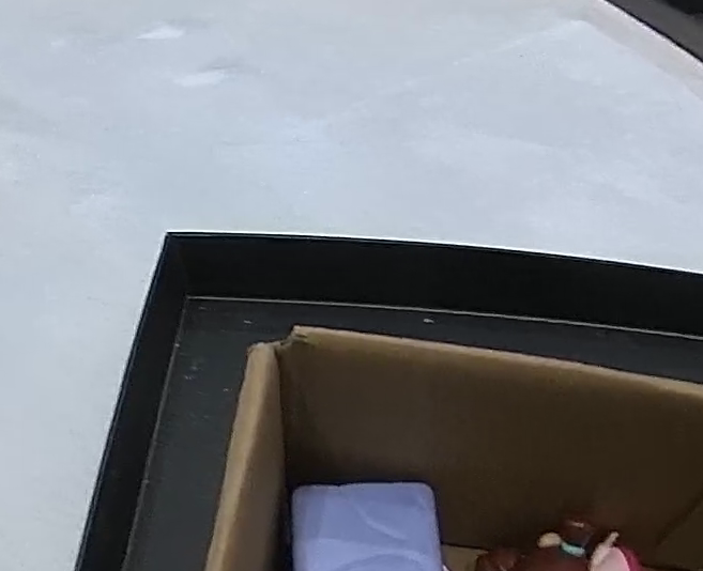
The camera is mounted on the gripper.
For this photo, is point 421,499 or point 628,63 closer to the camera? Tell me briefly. Point 421,499, I think.
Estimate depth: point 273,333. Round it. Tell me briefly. Depth: 11 inches.
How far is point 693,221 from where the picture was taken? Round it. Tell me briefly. Close to 13 inches.
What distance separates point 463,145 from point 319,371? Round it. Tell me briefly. Roughly 9 inches.
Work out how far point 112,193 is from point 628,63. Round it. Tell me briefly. 11 inches or so.
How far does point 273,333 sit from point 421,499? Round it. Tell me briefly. It's about 4 inches.
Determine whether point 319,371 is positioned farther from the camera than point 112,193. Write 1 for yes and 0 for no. 0
